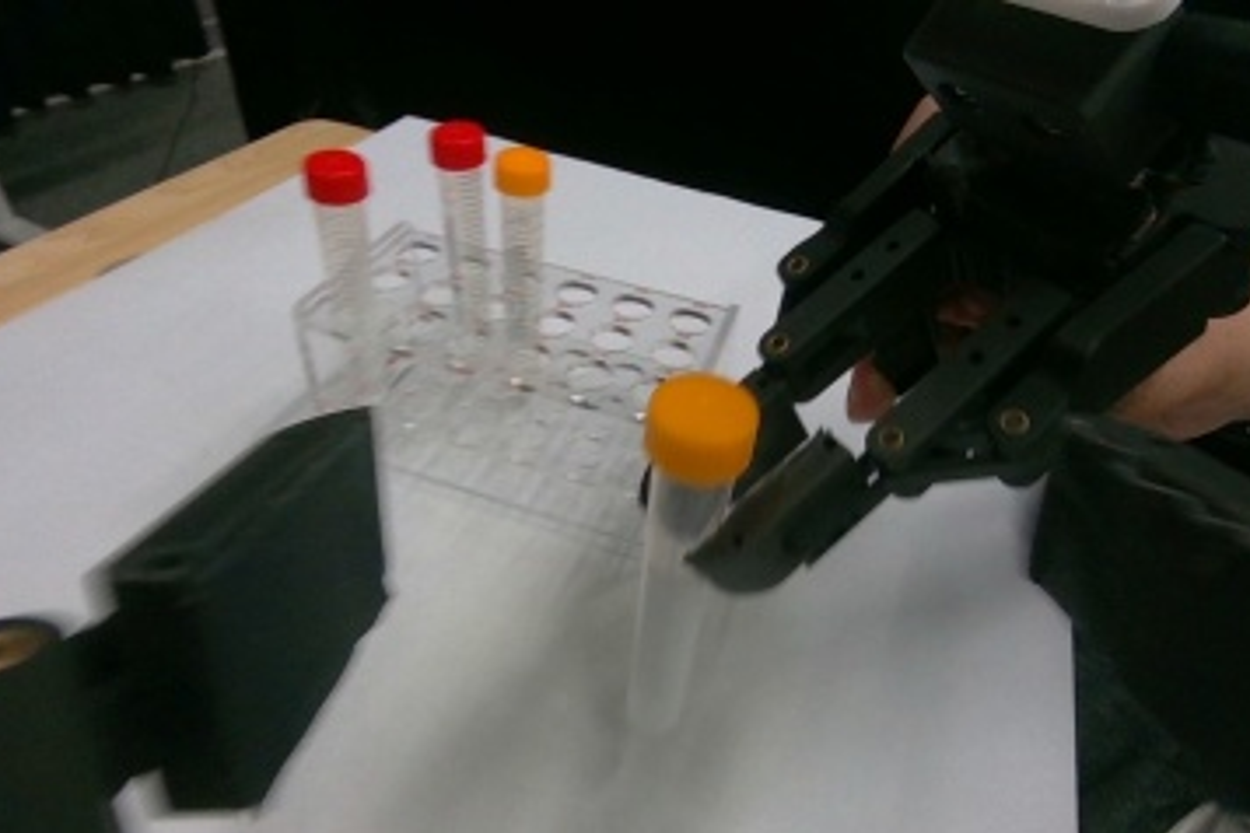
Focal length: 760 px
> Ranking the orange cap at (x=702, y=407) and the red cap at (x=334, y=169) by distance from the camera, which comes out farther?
The red cap.
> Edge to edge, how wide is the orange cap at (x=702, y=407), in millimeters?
19 millimeters.
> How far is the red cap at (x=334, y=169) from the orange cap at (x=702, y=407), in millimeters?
175 millimeters.
